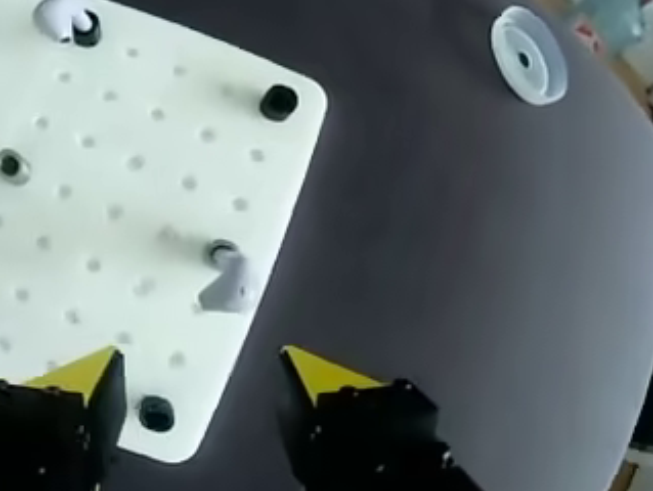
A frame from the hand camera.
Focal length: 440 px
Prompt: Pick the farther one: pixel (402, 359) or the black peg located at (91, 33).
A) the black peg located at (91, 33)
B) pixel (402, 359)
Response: B)

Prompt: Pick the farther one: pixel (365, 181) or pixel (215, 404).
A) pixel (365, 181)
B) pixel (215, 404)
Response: A)

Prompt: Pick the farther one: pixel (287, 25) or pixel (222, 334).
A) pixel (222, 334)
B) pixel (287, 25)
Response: B)

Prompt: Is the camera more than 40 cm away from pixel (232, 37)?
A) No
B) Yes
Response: A)

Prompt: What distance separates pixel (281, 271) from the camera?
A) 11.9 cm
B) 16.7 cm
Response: B)

